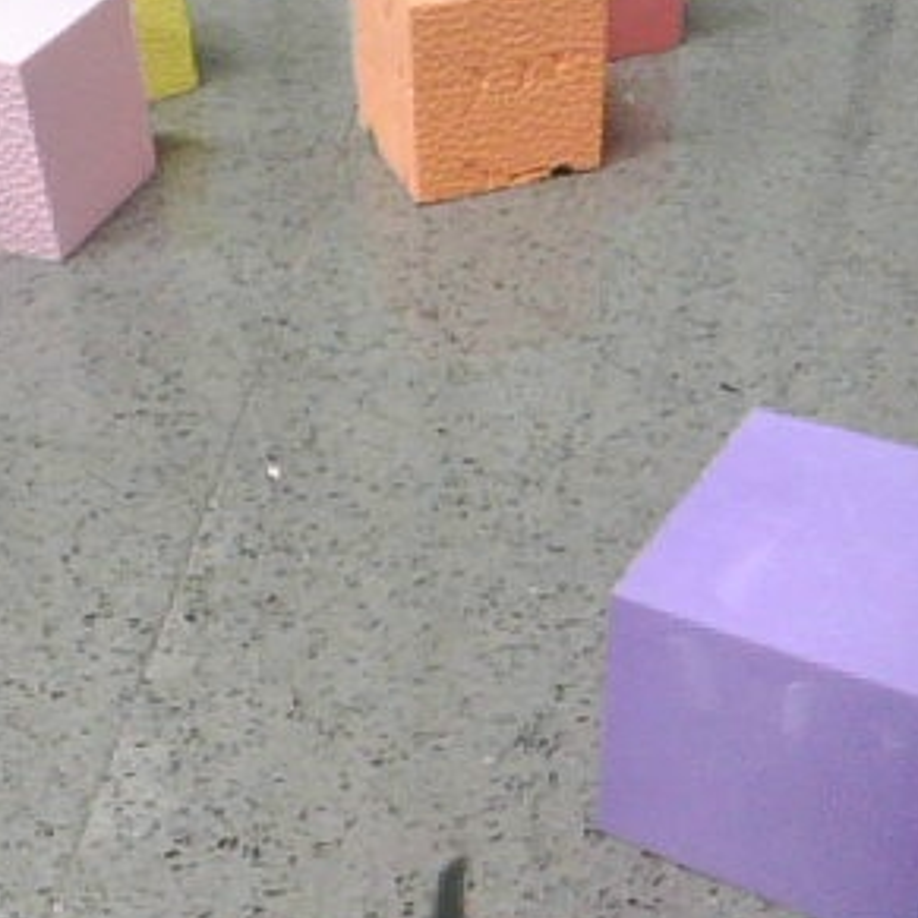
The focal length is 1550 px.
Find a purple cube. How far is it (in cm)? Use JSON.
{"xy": [834, 613], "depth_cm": 24.4}
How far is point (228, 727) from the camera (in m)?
0.32
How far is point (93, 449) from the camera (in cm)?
39.1
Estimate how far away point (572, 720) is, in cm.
31.3
